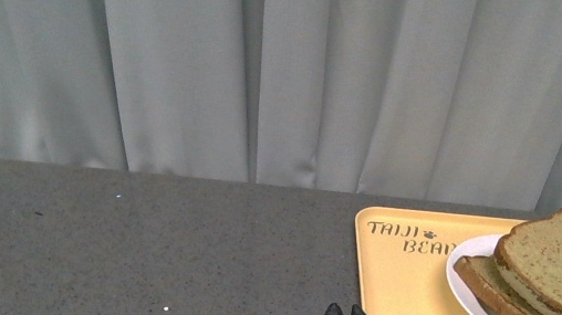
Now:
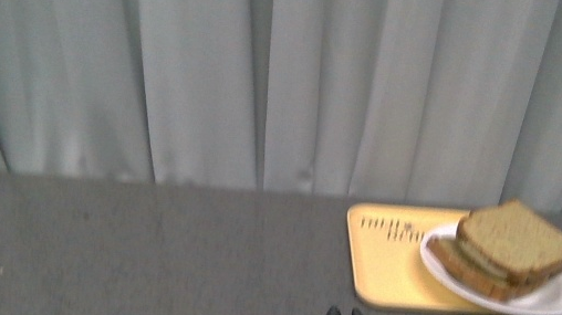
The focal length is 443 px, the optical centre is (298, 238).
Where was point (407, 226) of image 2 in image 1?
[428, 235]
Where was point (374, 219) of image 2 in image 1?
[388, 225]
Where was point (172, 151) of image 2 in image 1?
[147, 135]
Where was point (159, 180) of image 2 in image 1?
[133, 168]
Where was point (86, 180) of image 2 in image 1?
[47, 167]
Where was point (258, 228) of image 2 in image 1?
[246, 233]
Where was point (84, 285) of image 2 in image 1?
[21, 309]
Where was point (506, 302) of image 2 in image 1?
out of view
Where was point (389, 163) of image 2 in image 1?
[409, 156]
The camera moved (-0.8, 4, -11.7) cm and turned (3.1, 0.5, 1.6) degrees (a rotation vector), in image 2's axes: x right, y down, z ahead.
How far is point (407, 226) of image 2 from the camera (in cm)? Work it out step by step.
In image 1: (428, 235)
Lens distortion: small
Without the rotation = (428, 235) rotated by (-3.1, -0.5, -1.6) degrees = (424, 255)
Parallax in y = 255 − 226 = 29 px
Pixels from centre = 255 − 238 = 17 px
Depth = (focal length × move down − pixels from centre × move ahead) / parallax = (443 × 4 − 17 × (-11.7)) / 29 = (1772 − (-198.9)) / 29 = 1970.9 / 29 = 68.0 cm
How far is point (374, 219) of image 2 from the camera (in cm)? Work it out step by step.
In image 1: (388, 225)
Lens distortion: small
Without the rotation = (388, 225) rotated by (-3.1, -0.5, -1.6) degrees = (384, 247)
Parallax in y = 247 − 219 = 28 px
Pixels from centre = 247 − 238 = 9 px
Depth = (focal length × move down − pixels from centre × move ahead) / parallax = (443 × 4 − 9 × (-11.7)) / 28 = (1772 − (-105.3)) / 28 = 1877.3 / 28 = 67.0 cm
